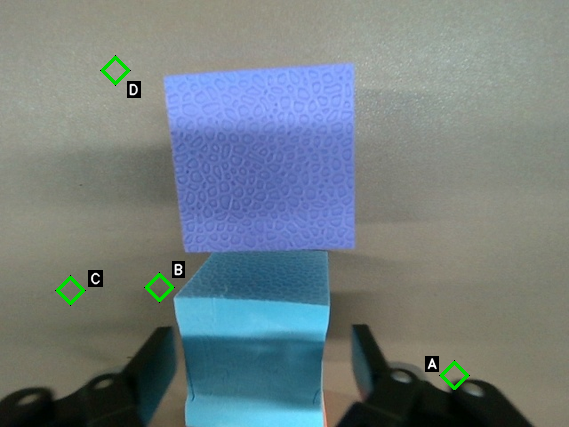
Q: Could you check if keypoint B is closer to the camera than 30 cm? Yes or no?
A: yes
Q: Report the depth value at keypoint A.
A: In camera coordinates, keypoint A has a depth of 19.6 cm.
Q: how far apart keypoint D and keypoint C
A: The 3D distance between keypoint D and keypoint C comes to 12.7 cm.
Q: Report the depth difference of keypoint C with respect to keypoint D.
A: In this image, keypoint C is behind keypoint D by roughly 3.3 cm.
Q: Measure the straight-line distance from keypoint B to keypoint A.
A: Keypoint A lies at a distance from keypoint B of about 17.6 cm.
